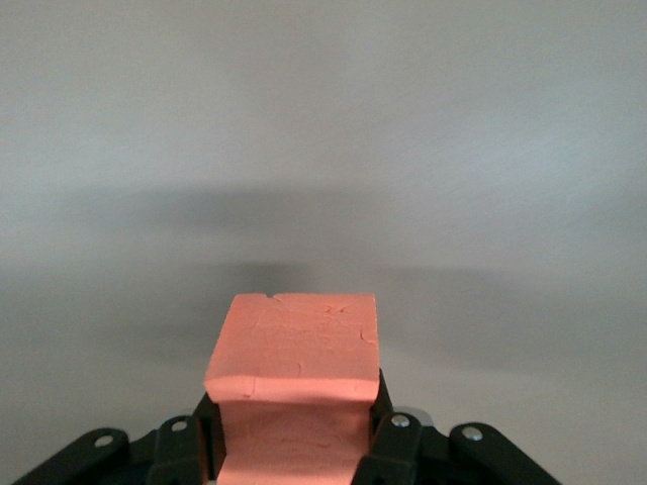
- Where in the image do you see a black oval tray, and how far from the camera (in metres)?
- black oval tray not visible
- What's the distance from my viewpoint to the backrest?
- not in this picture
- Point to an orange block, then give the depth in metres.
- (293, 349), 0.132 m
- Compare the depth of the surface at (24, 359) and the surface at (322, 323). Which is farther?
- the surface at (24, 359)
